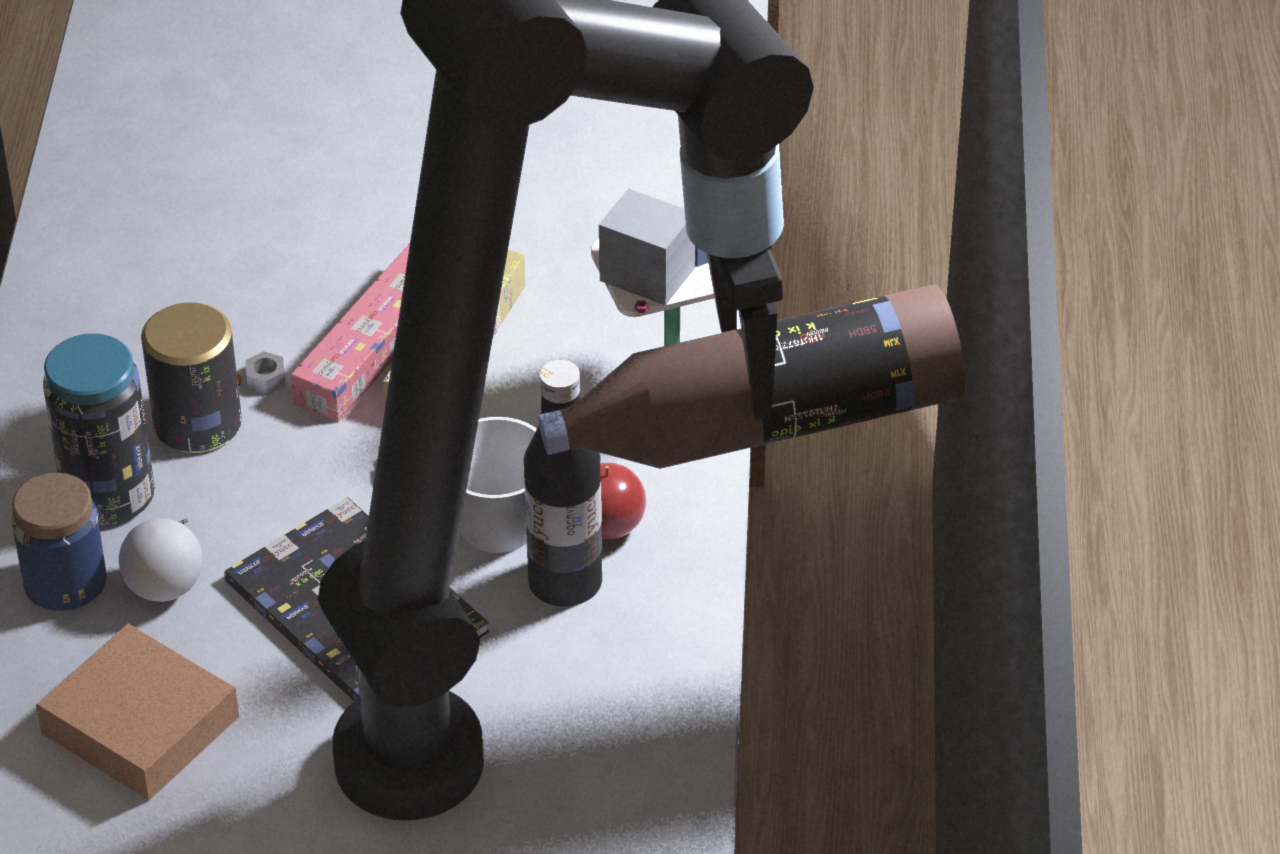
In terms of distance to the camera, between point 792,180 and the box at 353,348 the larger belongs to point 792,180.
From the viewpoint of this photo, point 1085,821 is 3.82 m away.
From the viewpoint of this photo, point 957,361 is 2.66 m away.
